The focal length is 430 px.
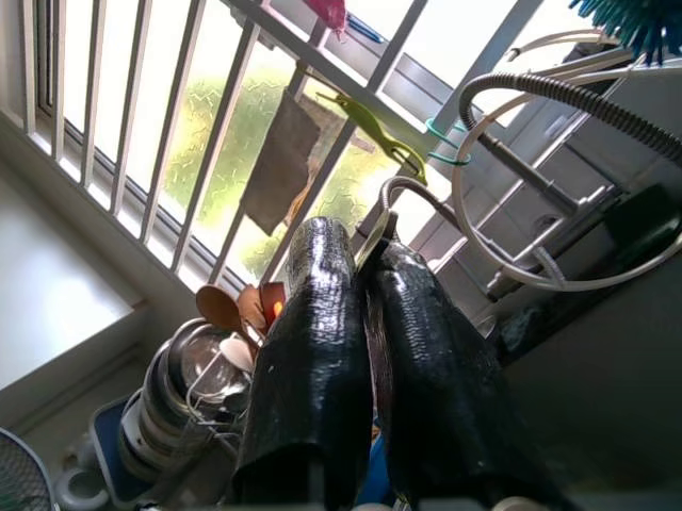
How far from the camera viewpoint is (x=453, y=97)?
0.509m

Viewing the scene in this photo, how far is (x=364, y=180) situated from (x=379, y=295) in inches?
24.36

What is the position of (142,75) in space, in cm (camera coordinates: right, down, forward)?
(-38.4, -33.8, 81.4)

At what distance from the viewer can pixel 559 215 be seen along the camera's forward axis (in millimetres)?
470

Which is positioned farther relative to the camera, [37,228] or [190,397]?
[37,228]

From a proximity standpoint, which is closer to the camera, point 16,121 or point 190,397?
point 190,397

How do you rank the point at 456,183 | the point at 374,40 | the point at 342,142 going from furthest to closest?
1. the point at 342,142
2. the point at 374,40
3. the point at 456,183

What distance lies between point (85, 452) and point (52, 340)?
0.942 feet

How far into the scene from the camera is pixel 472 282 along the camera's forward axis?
56.0cm

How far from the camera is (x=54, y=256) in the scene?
37.64 inches

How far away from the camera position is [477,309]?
1.890ft

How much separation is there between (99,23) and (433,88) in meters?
0.642

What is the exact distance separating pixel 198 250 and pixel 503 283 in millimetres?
661

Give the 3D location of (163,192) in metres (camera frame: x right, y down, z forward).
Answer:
(-0.387, -0.127, 0.924)

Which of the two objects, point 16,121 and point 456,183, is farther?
point 16,121

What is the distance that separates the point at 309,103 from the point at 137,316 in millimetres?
683

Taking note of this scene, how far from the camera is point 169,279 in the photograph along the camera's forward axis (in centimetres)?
93.5

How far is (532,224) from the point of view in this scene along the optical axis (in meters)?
0.508

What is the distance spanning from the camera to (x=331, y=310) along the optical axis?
6.5 cm

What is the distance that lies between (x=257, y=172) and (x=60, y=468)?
798 mm

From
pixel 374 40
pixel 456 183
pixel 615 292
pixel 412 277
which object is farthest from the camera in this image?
pixel 374 40

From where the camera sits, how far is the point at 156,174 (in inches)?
33.31

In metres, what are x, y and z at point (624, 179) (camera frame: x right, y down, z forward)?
(0.290, -0.073, 0.432)
